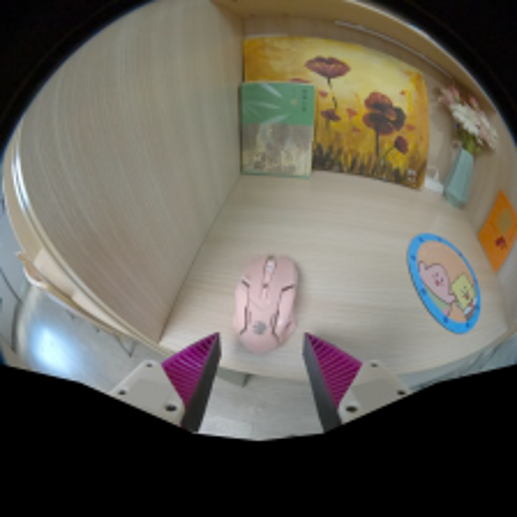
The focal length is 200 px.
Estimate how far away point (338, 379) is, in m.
0.086
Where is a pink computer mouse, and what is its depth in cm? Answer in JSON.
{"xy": [266, 289], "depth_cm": 20.7}
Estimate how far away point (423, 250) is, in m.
0.271
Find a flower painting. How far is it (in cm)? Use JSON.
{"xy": [372, 111], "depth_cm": 32.4}
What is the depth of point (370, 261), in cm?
26.7
